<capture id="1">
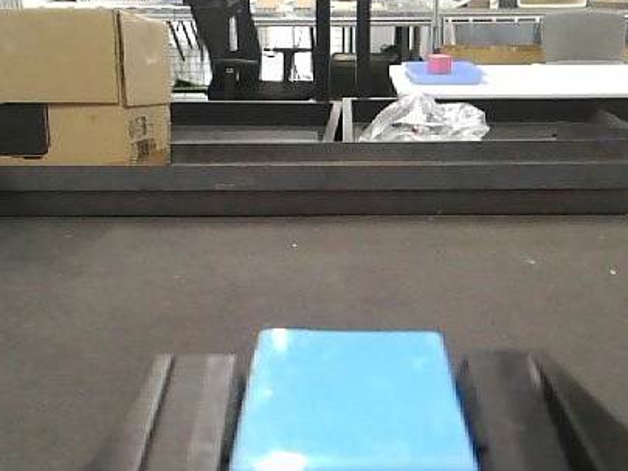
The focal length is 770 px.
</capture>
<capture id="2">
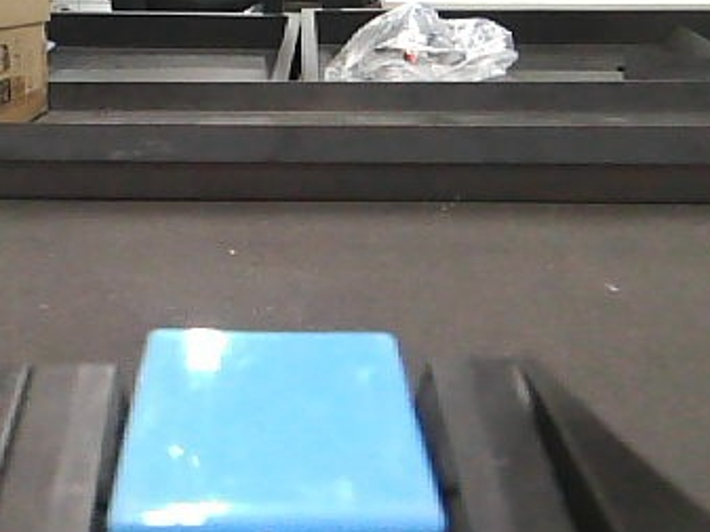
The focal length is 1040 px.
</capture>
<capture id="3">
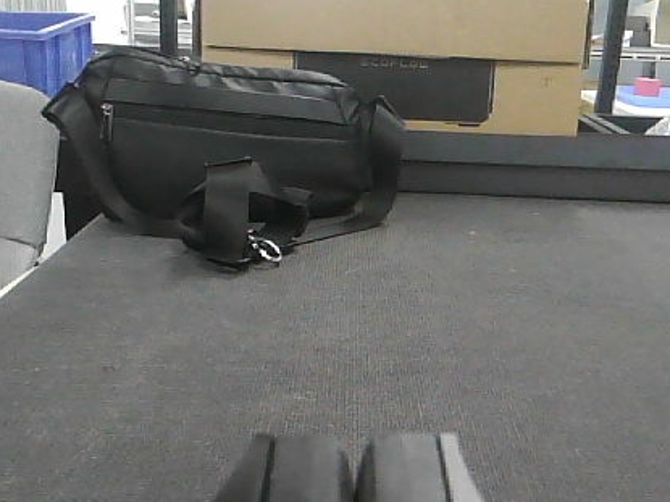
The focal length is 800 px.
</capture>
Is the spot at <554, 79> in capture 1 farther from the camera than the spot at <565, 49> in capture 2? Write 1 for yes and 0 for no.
1

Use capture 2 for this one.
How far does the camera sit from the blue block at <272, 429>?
Around 9.5 centimetres

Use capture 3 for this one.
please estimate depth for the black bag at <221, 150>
Around 79.4 centimetres

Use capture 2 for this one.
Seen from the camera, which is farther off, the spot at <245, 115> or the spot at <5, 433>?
The spot at <245, 115>

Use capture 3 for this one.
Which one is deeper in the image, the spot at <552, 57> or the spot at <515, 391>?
The spot at <552, 57>

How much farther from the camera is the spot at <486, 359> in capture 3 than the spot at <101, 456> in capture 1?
43.4 centimetres

